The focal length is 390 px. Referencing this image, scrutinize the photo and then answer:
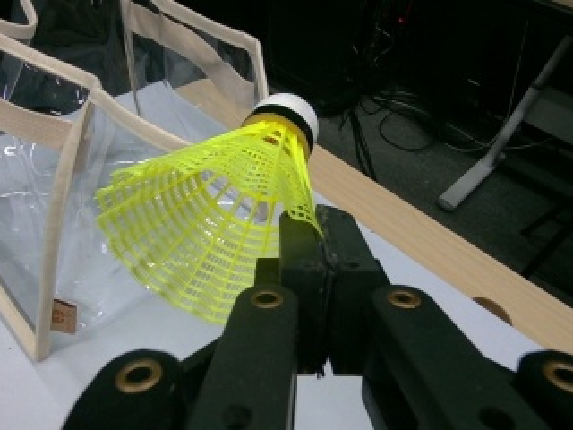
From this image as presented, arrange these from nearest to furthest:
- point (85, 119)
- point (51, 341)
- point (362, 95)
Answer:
1. point (85, 119)
2. point (51, 341)
3. point (362, 95)

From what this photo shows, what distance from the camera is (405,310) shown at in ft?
0.225

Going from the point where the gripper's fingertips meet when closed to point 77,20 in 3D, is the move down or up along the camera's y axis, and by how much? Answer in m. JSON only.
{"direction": "up", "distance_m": 0.198}

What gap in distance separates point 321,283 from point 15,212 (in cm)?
41.8

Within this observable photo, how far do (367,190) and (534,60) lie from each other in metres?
1.314

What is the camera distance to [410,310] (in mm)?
69

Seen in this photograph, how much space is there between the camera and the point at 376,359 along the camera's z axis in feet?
0.242

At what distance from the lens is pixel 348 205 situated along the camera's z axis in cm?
49.2

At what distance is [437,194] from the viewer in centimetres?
146.3

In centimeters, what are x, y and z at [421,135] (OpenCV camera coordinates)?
(59.3, -35.0, 171.1)

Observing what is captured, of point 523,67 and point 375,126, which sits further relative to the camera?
point 375,126

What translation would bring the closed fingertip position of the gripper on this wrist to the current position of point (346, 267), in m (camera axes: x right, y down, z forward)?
(0.005, 0.004, -0.034)

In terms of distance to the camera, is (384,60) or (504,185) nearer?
(504,185)

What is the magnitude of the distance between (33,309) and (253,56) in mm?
278

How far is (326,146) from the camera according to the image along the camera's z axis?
1.587 m

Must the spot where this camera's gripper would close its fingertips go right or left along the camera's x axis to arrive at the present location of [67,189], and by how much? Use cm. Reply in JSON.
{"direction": "left", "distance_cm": 14.8}

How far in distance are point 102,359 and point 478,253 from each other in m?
0.412

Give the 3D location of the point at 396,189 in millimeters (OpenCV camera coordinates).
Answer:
(411, -97, 1458)

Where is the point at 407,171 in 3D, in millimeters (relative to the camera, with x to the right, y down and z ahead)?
(474, -172, 1534)

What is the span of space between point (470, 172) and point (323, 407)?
4.711ft

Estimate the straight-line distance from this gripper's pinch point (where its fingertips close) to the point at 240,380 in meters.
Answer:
0.064

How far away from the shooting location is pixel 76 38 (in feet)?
1.281

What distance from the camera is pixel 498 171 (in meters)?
1.605

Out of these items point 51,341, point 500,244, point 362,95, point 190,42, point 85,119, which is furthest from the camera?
point 362,95

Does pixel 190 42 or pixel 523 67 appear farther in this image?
pixel 523 67

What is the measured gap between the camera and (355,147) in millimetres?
1595

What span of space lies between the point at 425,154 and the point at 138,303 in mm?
1491
